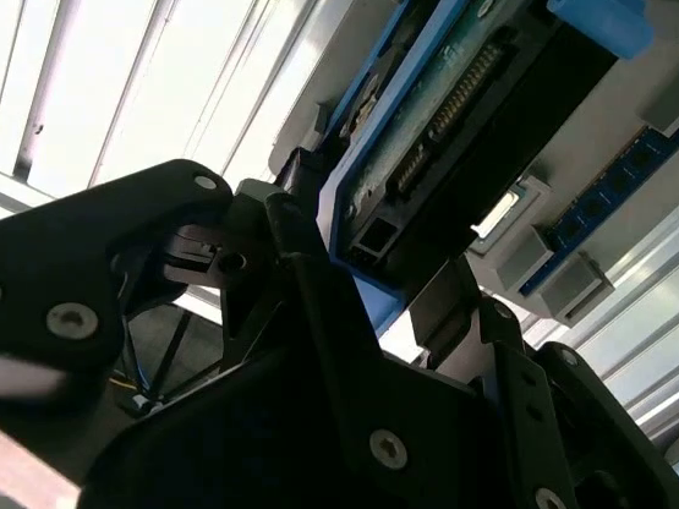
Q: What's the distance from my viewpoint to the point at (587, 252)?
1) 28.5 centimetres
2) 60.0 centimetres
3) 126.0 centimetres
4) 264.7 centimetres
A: 1)
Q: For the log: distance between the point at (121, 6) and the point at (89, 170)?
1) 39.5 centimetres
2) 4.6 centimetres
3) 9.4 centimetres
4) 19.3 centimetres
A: 3)
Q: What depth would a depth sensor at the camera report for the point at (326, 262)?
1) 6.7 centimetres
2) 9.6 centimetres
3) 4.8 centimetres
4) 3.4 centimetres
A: 2)
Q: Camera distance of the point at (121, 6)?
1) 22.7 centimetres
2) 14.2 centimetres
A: 1)
